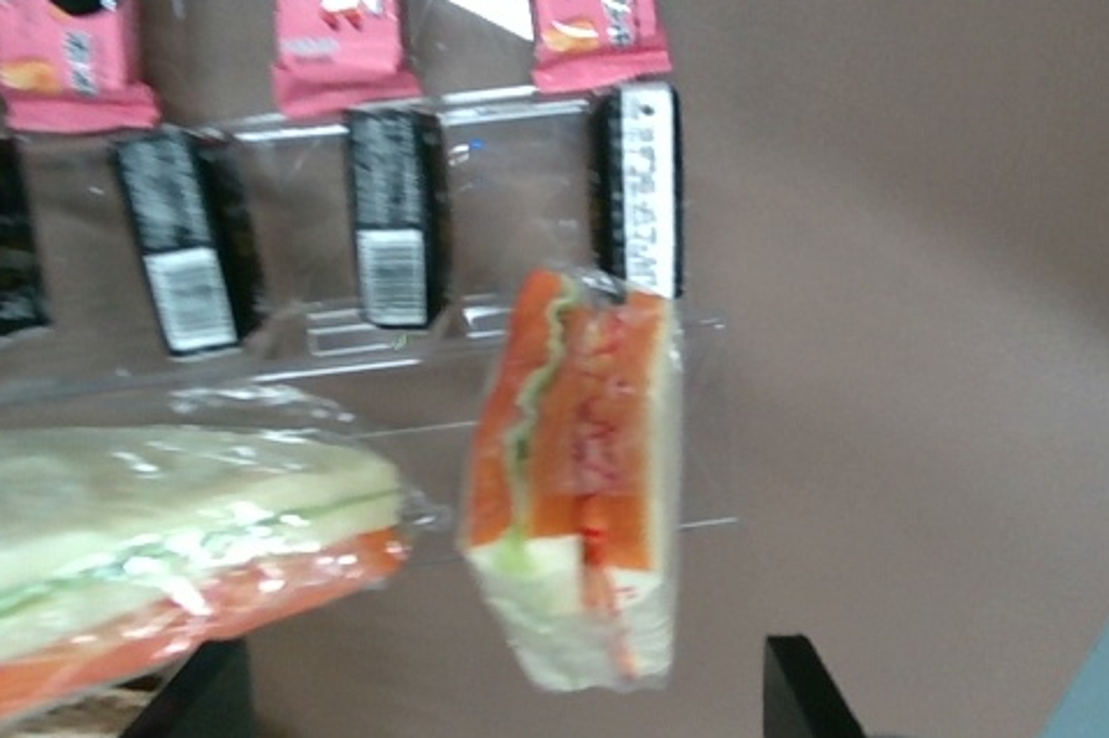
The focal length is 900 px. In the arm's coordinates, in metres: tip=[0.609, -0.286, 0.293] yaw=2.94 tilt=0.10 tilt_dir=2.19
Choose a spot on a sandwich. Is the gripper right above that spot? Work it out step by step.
Sandwich: pixel (574, 465)
Going straight down, the gripper lands at: (513, 533)
Error right in the image ≈ 0.015 m
Error up in the image ≈ 0.009 m
Image right, in the arm's axes = (cos(yaw), sin(yaw)) = (cos(2.94), sin(2.94)) = (-0.980, 0.200)
Image up, in the arm's axes = (-sin(yaw), cos(yaw)) = (-0.200, -0.980)
Move = error right × image right + error up × image up = 0.015 × (-0.980, 0.200) + 0.009 × (-0.200, -0.980) = (-0.017, -0.006) m
New position = tip + move = (0.609, -0.286) + (-0.017, -0.006) = (0.592, -0.292) m
Distance to move = √((-0.017)² + (-0.006)²) = 0.018 m
Lined up (within 0.02 m)? 0.018 < 0.02, so yes
